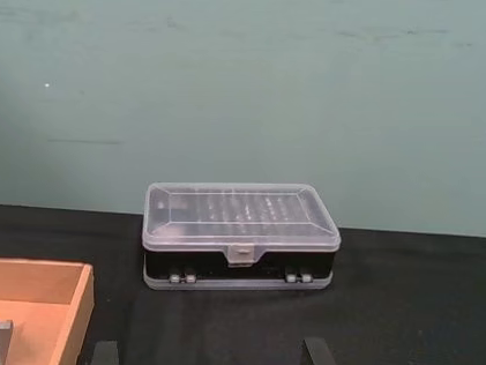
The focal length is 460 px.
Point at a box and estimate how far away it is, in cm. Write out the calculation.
Position in the image: (214, 236)
Endpoints: (142, 236), (339, 236)
Size in the image = 339 - 142 = 197 px
Real size ≈ 15.5 cm
Distance = focal length · real size / size in the image = 460 · 15.5 / 197 = 36.2 cm
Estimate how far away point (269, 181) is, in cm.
73.3
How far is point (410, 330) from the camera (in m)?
0.341
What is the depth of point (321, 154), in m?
0.698
